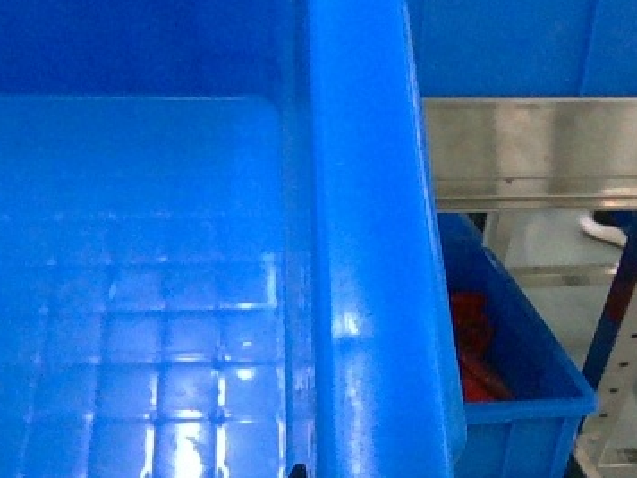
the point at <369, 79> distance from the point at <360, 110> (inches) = 0.3
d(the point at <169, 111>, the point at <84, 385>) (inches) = 4.7
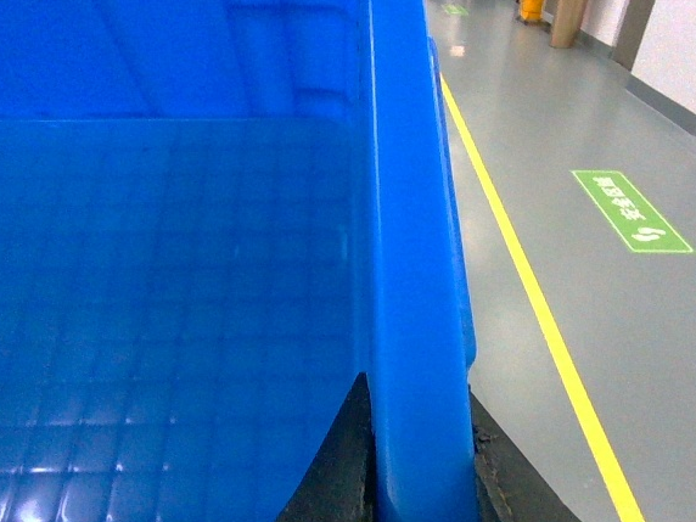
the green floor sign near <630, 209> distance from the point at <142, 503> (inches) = 94.2
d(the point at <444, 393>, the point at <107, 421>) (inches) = 8.4
